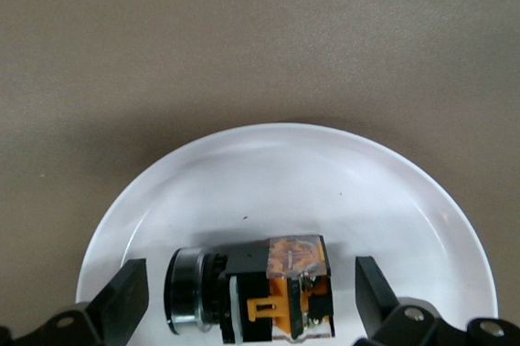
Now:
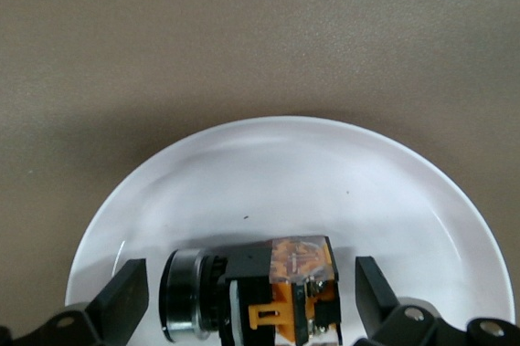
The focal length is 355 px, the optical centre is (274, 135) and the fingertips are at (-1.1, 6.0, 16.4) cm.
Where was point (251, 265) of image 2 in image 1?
[250, 263]
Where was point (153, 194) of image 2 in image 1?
[157, 197]
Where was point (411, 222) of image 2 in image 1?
[401, 222]
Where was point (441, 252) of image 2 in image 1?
[430, 250]
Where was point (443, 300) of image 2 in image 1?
[432, 296]
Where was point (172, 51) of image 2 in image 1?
[175, 62]
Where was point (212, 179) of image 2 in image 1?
[213, 182]
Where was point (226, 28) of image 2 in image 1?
[225, 40]
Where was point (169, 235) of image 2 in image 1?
[173, 235]
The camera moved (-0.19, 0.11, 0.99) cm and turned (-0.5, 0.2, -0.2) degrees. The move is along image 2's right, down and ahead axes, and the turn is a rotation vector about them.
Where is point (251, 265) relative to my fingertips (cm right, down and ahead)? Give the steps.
Match in image 1: (250, 263)
Lens distortion: small
Corrected for the turn = (250, 263) rotated by (0.5, -0.2, 0.2) degrees = (248, 259)
Shift in y = 259 - 265 = -6 px, too small to triangulate
Depth ≈ 13.4 cm
Right of the camera = (x - centre x) × depth / focal length = (251 - 274) × 13.4 / 355 = -0.9 cm
Down from the camera = (y - centre y) × depth / focal length = (265 - 135) × 13.4 / 355 = 4.9 cm
Offset = (right, down, depth) - fingertips = (-0.9, 4.9, 13.4) - (-1.1, 6.0, 16.4) = (0.2, -1.1, -3.0) cm
Between the fingers? maybe
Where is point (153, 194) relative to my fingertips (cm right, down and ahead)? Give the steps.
Match in image 1: (157, 197)
Lens distortion: small
Corrected for the turn = (157, 197) rotated by (0.5, -0.2, 0.2) degrees = (156, 193)
Shift in x = 156 - 153 = 3 px, too small to triangulate
Depth ≈ 15.0 cm
Right of the camera = (x - centre x) × depth / focal length = (153 - 274) × 15.0 / 355 = -5.1 cm
Down from the camera = (y - centre y) × depth / focal length = (194 - 135) × 15.0 / 355 = 2.5 cm
Offset = (right, down, depth) - fingertips = (-5.1, 2.5, 15.0) - (-1.1, 6.0, 16.4) = (-4.0, -3.5, -1.4) cm
Between the fingers? no
